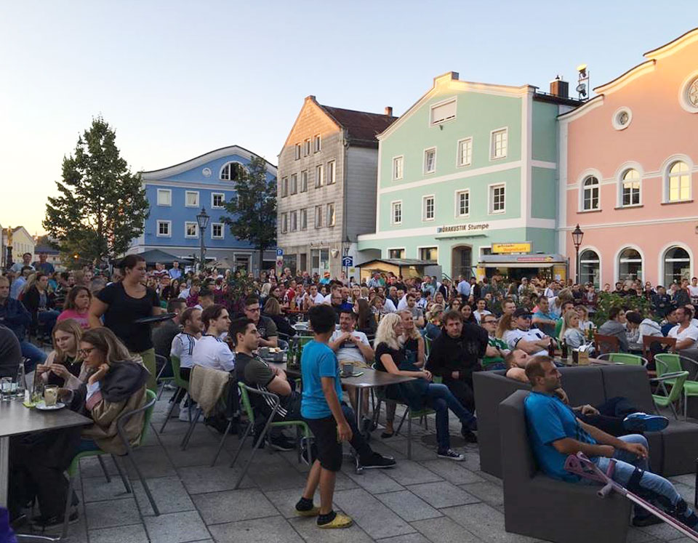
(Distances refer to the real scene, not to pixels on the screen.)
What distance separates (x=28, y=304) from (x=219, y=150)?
4099 centimetres

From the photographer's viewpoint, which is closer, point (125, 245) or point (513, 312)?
point (513, 312)

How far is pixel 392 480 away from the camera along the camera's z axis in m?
5.31

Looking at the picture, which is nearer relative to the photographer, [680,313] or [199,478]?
[199,478]

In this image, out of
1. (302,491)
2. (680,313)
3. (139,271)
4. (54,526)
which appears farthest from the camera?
(680,313)

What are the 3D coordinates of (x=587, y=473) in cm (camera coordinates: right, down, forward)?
(148, 125, 383)

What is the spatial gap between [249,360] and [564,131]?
24931 millimetres

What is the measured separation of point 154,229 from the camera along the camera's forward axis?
51031 mm

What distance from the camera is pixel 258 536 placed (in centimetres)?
411

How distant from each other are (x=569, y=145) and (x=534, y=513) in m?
25.5

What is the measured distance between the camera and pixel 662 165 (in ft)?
76.2

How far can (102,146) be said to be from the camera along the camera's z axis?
35875 mm

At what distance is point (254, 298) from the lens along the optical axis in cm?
794

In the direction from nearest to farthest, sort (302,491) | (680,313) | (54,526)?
(54,526) → (302,491) → (680,313)

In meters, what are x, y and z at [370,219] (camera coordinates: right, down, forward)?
(1.38, -3.37, 39.69)

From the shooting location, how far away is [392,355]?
6.64 meters

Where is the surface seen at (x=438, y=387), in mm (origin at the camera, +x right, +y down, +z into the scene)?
(906, 1176, 6277)

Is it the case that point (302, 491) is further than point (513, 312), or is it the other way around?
point (513, 312)

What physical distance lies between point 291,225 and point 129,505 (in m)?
41.1

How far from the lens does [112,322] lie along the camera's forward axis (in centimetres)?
591

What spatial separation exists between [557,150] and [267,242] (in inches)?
1109

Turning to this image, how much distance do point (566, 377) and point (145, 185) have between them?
4853 centimetres

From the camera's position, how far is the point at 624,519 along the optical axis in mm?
3691
